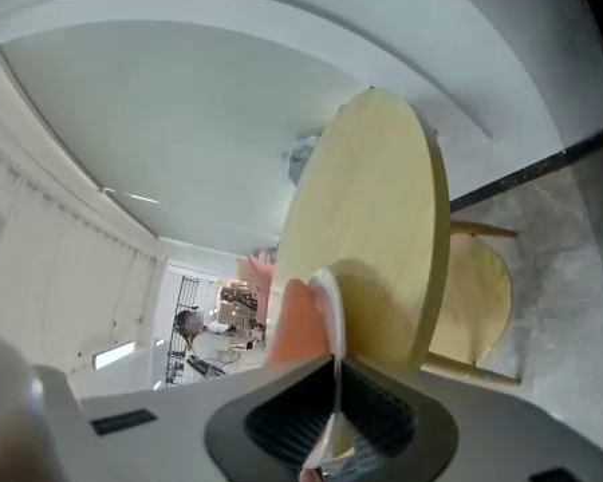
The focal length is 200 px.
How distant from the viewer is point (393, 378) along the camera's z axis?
0.069 meters

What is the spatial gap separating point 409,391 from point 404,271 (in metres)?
0.065

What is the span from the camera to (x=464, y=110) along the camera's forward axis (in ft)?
1.210

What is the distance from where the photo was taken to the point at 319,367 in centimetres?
8.9

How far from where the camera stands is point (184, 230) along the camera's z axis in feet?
8.551

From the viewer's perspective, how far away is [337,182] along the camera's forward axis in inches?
10.29

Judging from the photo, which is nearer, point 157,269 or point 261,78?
point 261,78

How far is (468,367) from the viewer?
0.306 m

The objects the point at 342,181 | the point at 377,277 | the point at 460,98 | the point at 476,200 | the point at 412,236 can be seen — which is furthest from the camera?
the point at 476,200

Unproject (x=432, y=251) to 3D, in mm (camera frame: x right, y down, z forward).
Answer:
(65, 4, 88)

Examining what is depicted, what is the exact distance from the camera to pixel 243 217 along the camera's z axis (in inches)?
72.04

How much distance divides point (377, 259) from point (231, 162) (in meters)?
1.188

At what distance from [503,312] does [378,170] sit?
0.443 metres

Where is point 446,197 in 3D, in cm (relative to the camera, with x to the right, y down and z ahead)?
(8.0, -2.7, 9.5)

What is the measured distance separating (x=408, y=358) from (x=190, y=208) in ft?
6.905

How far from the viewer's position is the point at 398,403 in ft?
0.180

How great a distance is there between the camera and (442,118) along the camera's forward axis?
1.356ft

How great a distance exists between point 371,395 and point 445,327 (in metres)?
0.527

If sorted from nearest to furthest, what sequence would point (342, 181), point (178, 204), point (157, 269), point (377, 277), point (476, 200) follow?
point (377, 277)
point (342, 181)
point (476, 200)
point (178, 204)
point (157, 269)

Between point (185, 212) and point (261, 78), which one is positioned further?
point (185, 212)

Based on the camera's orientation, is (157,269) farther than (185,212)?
Yes

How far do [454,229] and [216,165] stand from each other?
1.241 metres

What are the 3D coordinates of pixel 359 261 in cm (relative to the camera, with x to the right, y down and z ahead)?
(4.6, 1.6, 15.5)
